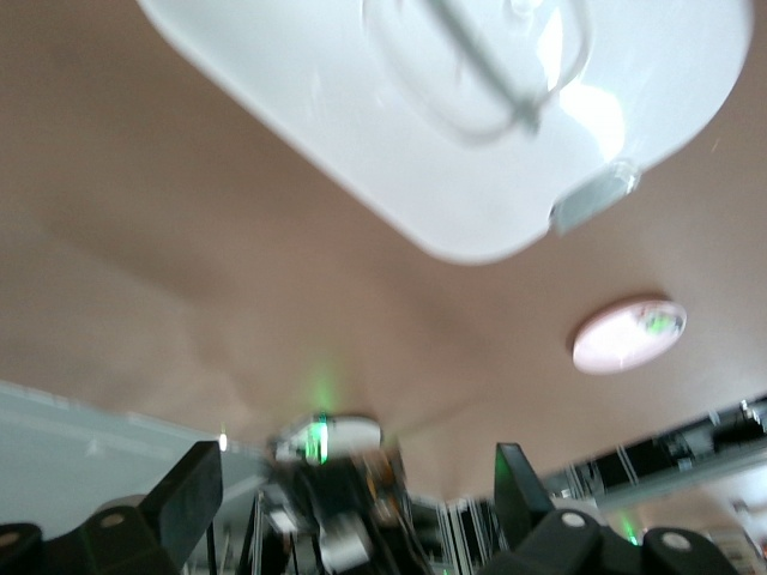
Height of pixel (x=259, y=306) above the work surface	0.0 centimeters
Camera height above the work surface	40.7 centimeters
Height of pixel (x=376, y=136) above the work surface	15.4 centimeters
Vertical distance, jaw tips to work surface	34.6 centimeters
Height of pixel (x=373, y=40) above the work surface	15.3 centimeters
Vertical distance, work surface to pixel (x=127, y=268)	0.0 centimeters
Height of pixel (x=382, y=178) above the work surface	15.4 centimeters
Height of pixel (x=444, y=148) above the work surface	15.5 centimeters
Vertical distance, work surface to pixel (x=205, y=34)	15.1 centimeters
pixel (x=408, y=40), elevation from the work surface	15.4 centimeters
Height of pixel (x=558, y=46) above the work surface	15.4 centimeters
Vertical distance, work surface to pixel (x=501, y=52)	15.4 centimeters
